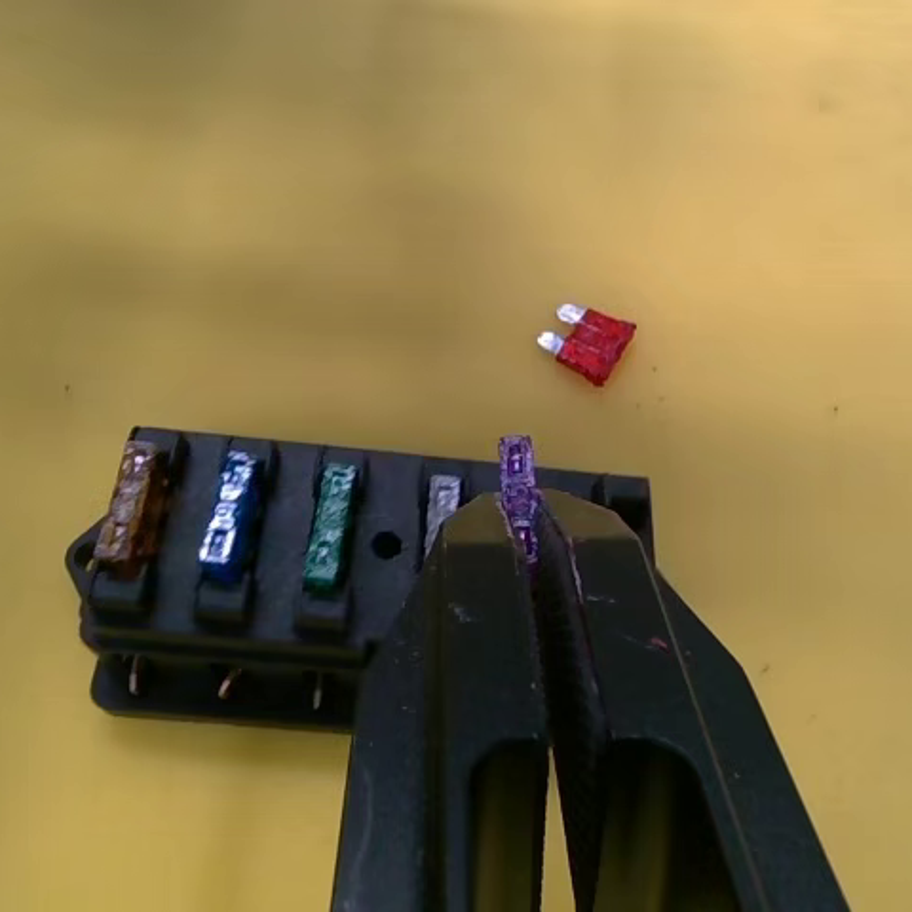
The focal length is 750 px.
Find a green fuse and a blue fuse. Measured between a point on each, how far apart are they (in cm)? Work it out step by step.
Green fuse: at (333, 513), depth: about 11.6 cm
Blue fuse: at (228, 536), depth: about 11.1 cm
Offset across the image: about 1.5 cm
Depth offset = 11.6 - 11.1 = 0.5 cm
Distance = sqrt(offset across the image^2 + depth offset^2) = sqrt(1.5^2 + 0.5^2) = 1.6 cm
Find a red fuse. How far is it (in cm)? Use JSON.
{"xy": [591, 350], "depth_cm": 16.2}
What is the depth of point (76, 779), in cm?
11.4
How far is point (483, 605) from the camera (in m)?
0.07
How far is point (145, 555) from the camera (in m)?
0.11
